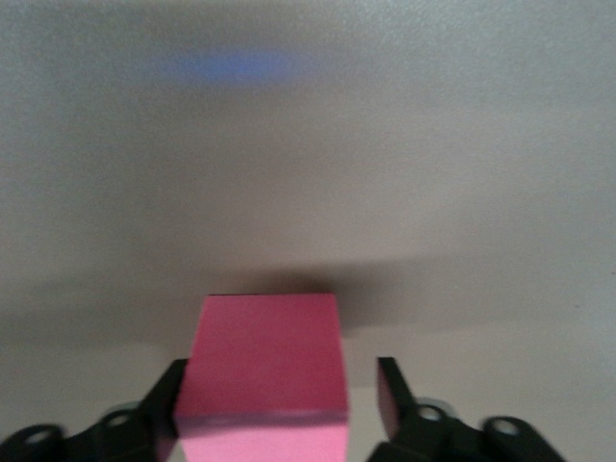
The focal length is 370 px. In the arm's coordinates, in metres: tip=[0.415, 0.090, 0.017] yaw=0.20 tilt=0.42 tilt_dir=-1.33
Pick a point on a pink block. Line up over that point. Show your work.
Pink block: at (262, 397)
Spot straight below the gripper: (286, 332)
Offset right in the image ≈ -0.006 m
Offset up in the image ≈ 0.025 m, after correcting for the viewing angle (in raw pixels, the point is below the landing spot)
Image right, in the arm's axes = (cos(yaw), sin(yaw)) = (cos(0.20), sin(0.20)) = (0.980, 0.199)
Image up, in the arm's axes = (-sin(yaw), cos(yaw)) = (-0.199, 0.980)
Move = offset right · image right + offset up · image up = -0.006 · (0.980, 0.199) + 0.025 · (-0.199, 0.980) = (-0.011, 0.023) m
Target = tip + move = (0.415, 0.090) + (-0.011, 0.023) = (0.404, 0.113) m
Distance to move = √((-0.011)² + 0.023²) = 0.025 m
Lined up before the move (within 0.02 m)? 0.025 ≥ 0.02, so no
